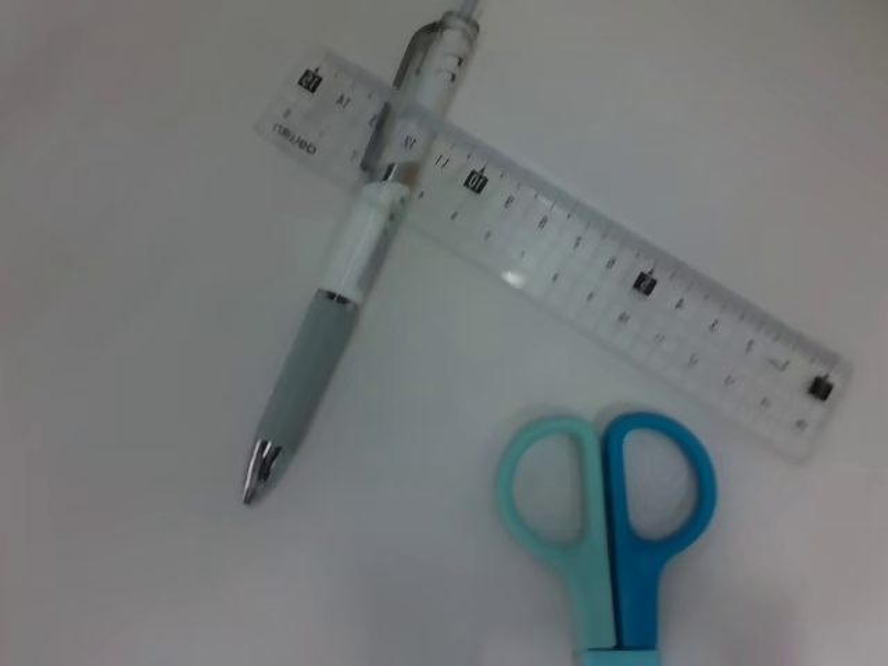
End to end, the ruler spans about 16.2 cm.
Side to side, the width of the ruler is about 2.9 cm.
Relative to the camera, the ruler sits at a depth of 21.4 cm.
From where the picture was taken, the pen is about 22.4 cm away.
